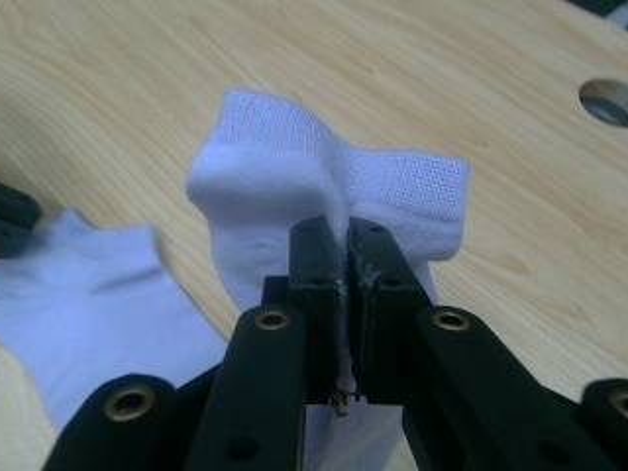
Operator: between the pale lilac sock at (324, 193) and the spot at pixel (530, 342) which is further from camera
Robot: the spot at pixel (530, 342)
